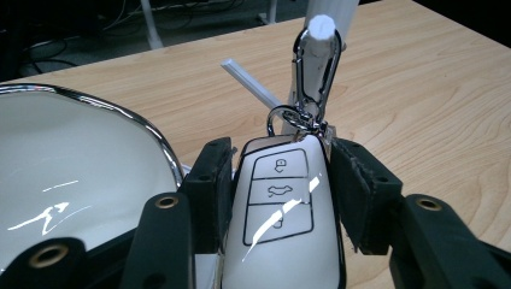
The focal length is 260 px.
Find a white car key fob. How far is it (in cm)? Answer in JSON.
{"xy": [285, 245], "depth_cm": 7.9}
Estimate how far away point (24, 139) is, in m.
0.146
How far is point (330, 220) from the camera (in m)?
0.084
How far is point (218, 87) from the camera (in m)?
0.306
